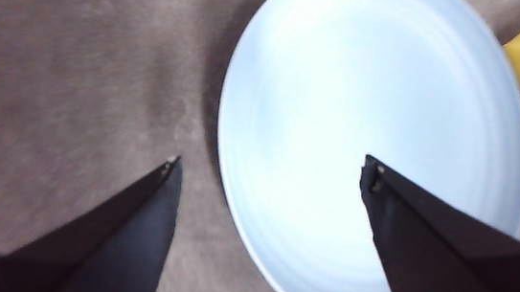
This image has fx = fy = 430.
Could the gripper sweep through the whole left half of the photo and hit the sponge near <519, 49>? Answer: no
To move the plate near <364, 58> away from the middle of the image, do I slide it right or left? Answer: right
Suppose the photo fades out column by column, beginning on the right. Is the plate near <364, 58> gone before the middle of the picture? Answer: yes
